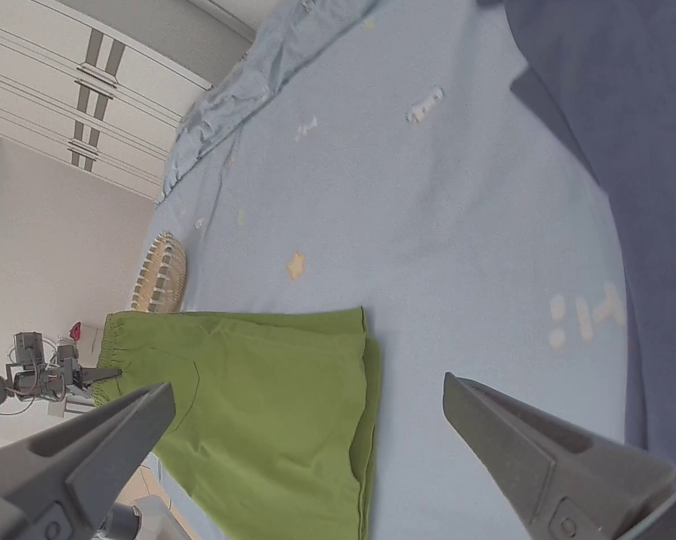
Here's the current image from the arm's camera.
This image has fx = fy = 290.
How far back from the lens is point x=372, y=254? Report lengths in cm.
Around 28.8 centimetres.

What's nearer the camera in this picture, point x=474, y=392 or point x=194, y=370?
Point x=474, y=392 is nearer.

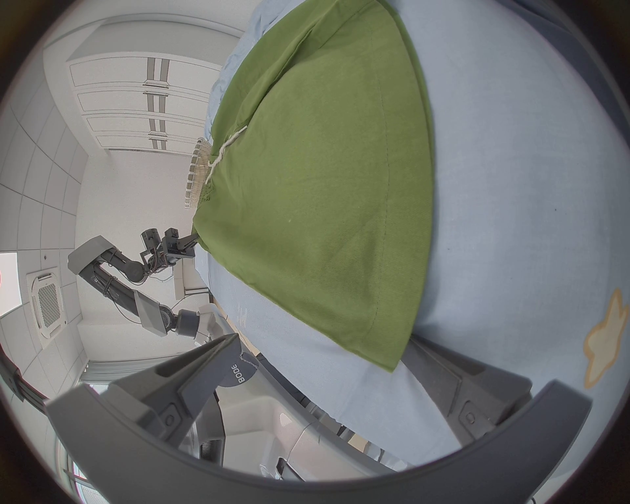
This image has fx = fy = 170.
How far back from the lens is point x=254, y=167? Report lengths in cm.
Around 17.9 centimetres.

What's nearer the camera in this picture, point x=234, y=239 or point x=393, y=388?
Point x=393, y=388 is nearer.

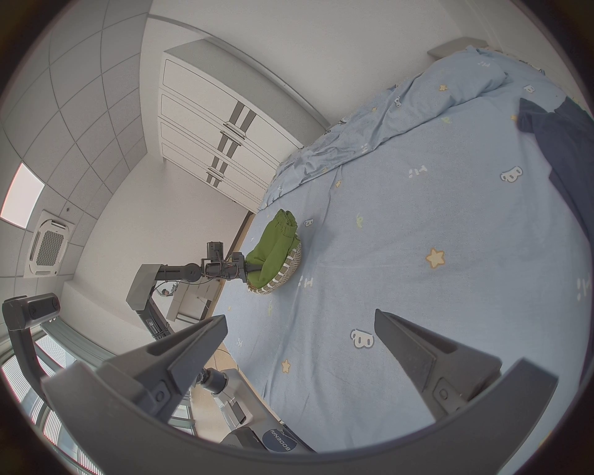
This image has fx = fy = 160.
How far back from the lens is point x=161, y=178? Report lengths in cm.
Around 272.2 centimetres.

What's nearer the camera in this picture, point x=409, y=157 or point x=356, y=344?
Point x=356, y=344 is nearer.

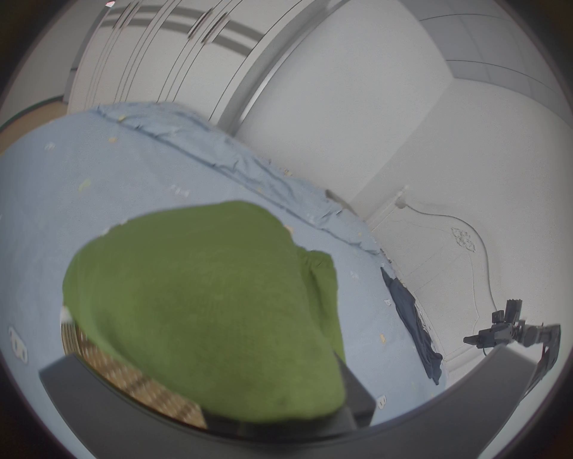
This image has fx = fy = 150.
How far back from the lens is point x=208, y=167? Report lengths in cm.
Around 45.1 centimetres.

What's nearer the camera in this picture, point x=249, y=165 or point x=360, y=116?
Point x=249, y=165 is nearer.

